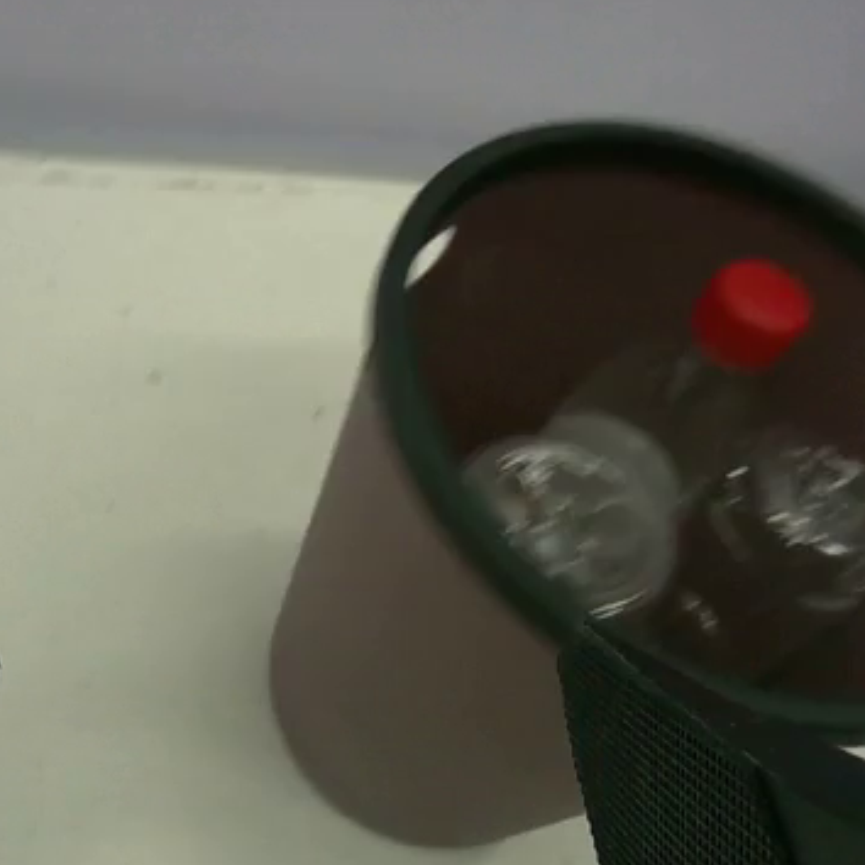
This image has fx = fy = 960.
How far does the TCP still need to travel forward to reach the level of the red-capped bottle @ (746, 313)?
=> 16.3 centimetres more.
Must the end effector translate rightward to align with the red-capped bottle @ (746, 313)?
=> Yes.
